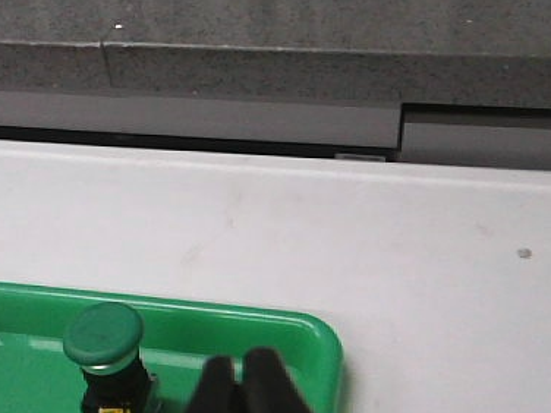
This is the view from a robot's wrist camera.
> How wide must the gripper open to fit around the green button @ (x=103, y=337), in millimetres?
35 millimetres
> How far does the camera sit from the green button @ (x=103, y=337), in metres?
0.339 metres
